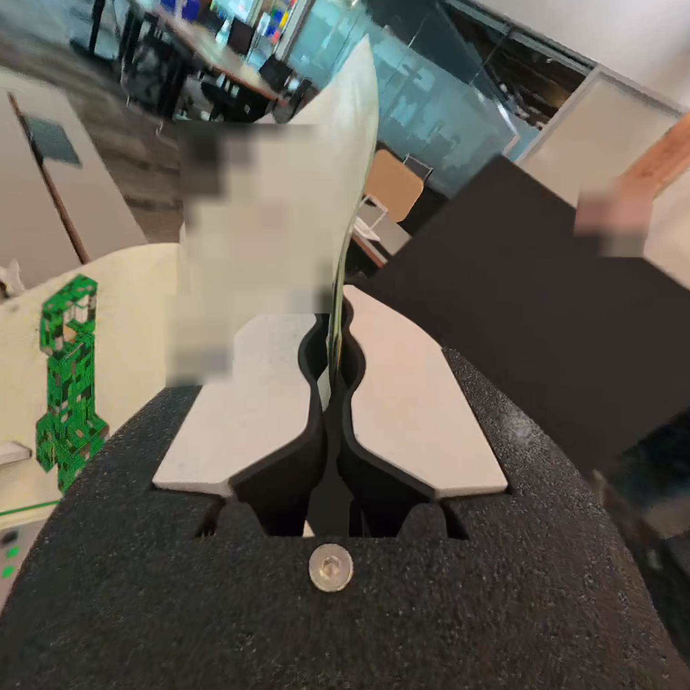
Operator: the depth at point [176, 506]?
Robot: 6.2 cm
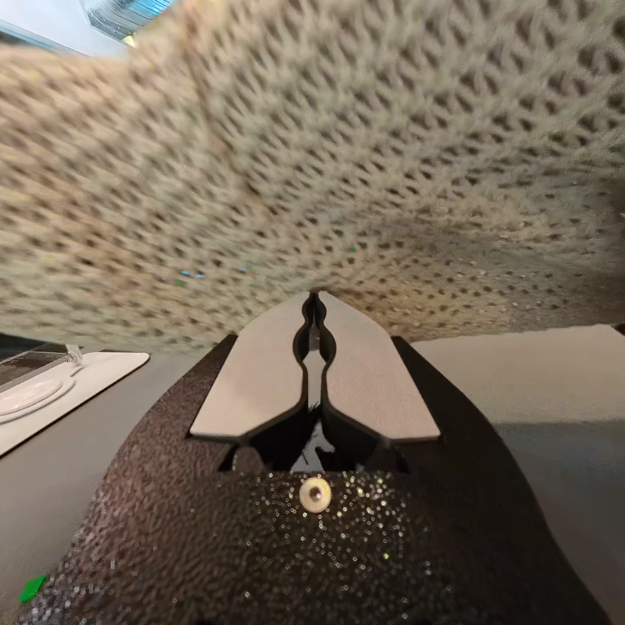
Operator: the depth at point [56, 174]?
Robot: 9.2 cm
